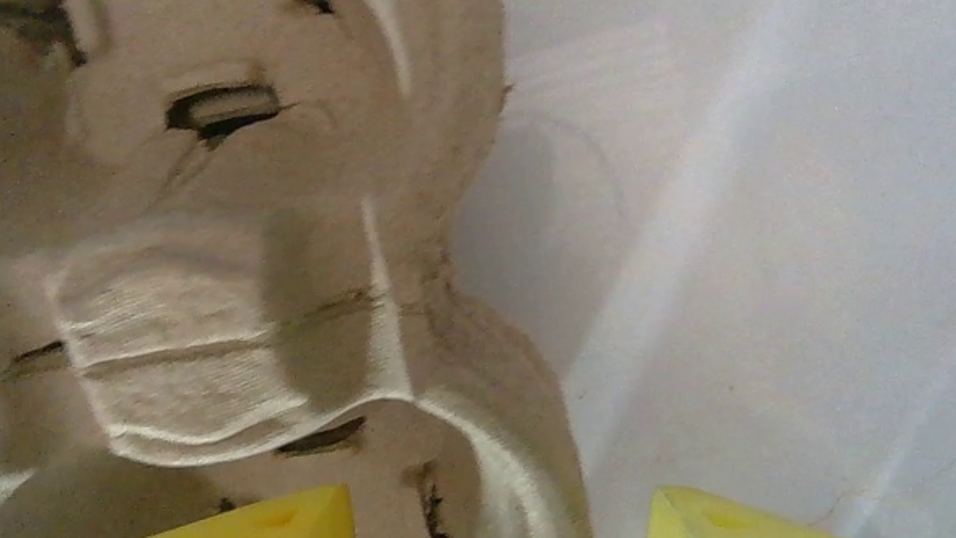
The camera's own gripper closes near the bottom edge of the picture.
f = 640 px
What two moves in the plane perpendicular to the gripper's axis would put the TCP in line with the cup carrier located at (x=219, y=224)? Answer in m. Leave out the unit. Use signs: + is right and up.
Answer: (-0.040, 0.040)
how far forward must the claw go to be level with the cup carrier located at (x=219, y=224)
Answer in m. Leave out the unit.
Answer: 0.014
